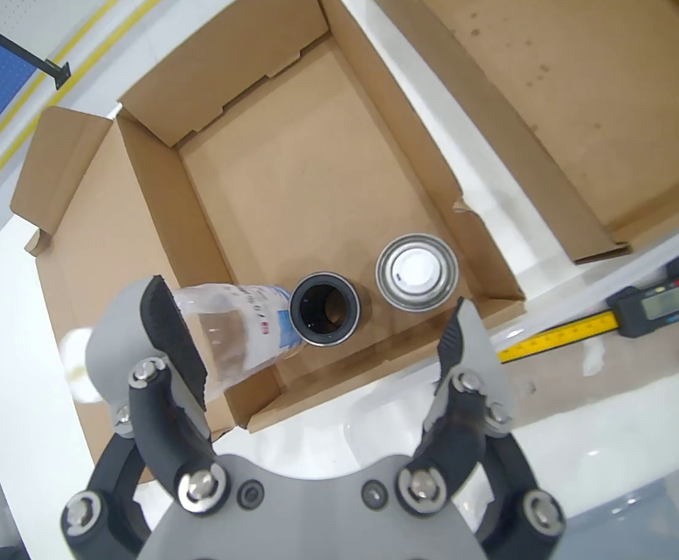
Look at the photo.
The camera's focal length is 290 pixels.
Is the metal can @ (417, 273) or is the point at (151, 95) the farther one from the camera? the point at (151, 95)
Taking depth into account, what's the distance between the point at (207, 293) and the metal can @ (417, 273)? 10.6 cm
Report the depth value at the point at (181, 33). 137.0 cm
